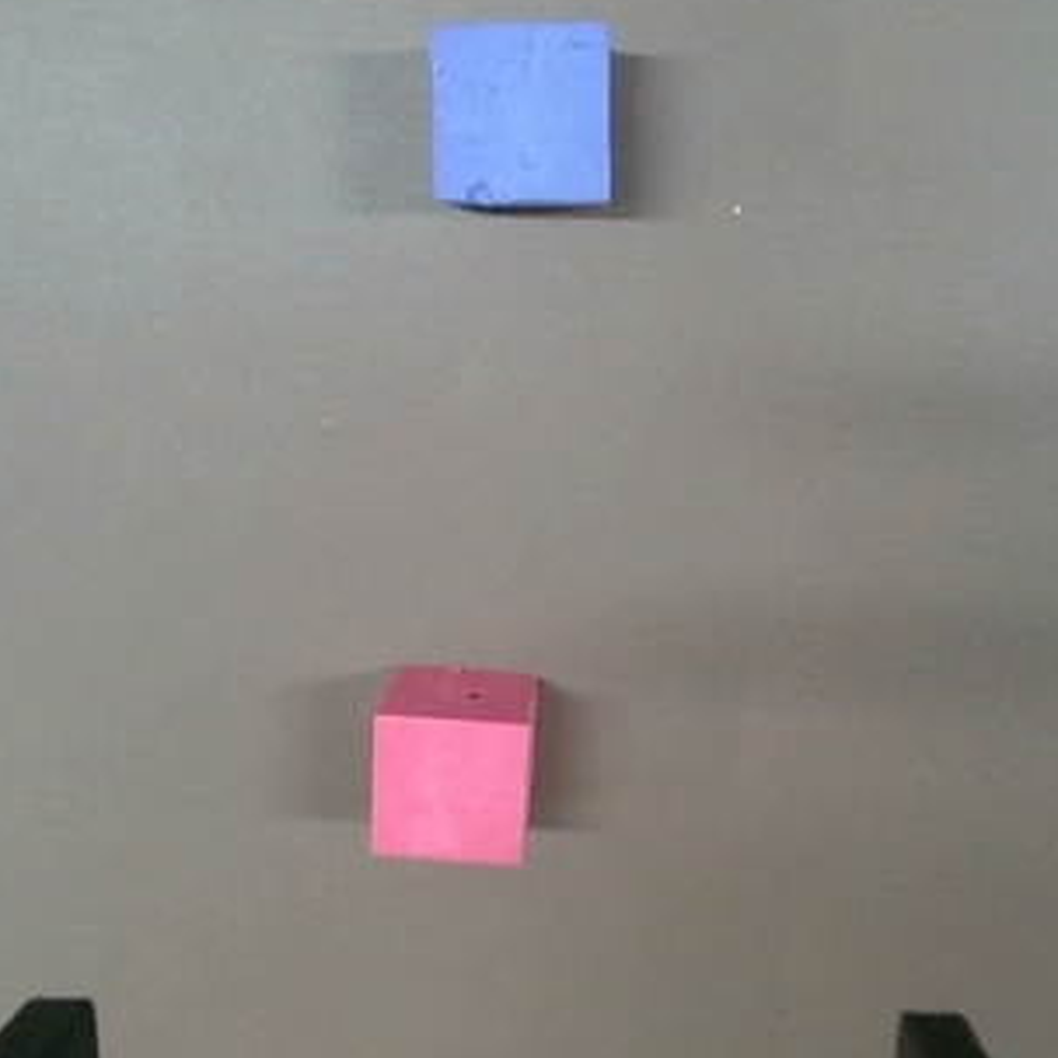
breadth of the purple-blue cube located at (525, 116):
6 cm
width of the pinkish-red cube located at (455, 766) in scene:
6 cm
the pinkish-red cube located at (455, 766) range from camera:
52 cm
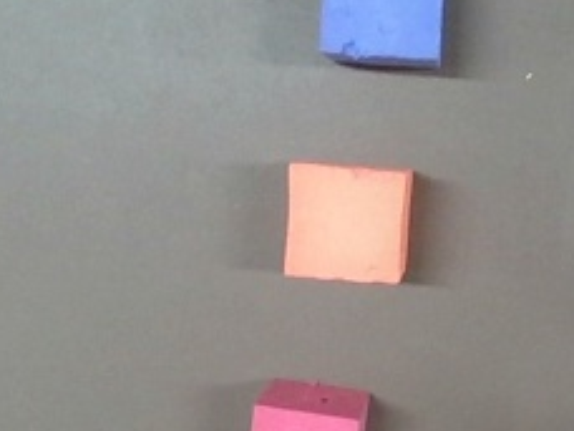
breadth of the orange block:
7 cm
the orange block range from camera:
51 cm
